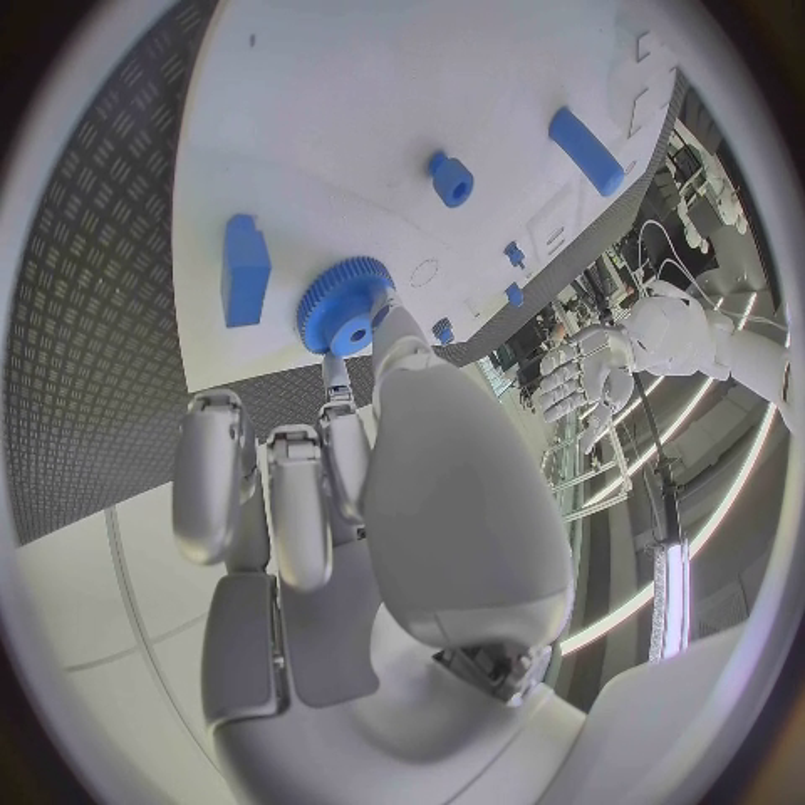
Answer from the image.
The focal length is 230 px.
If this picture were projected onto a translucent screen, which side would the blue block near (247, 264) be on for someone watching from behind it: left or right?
right

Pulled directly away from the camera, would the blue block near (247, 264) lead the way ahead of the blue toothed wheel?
no

